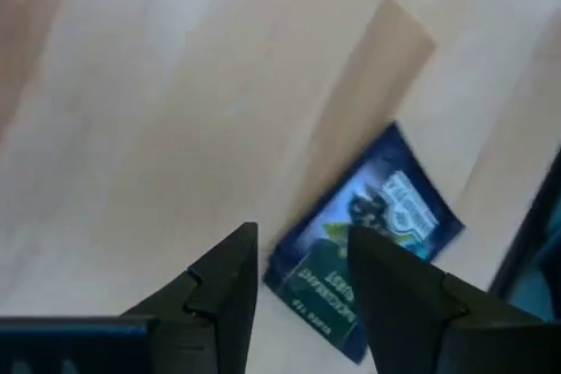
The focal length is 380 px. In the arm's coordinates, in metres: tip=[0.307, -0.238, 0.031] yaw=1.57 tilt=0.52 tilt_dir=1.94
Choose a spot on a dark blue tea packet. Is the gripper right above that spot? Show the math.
Dark blue tea packet: pixel (384, 199)
Where the gripper would land: (273, 224)
Gap right in the image ≈ 0.046 m
Gap up in the image ≈ 0.005 m
Image right, in the arm's axes = (cos(yaw), sin(yaw)) = (cos(1.57), sin(1.57)) = (0.001, 1.000)
Image up, in the arm's axes = (-sin(yaw), cos(yaw)) = (-1.000, 0.001)
Move = gap right × image right + gap up × image up = 0.046 × (0.001, 1.000) + 0.005 × (-1.000, 0.001) = (-0.005, 0.046) m
Goal = tip + move = (0.307, -0.238) + (-0.005, 0.046) = (0.302, -0.192) m
Length of the move = √((-0.005)² + 0.046²) = 0.046 m
Lined up (within 0.02 m)? 0.046 ≥ 0.02, so no
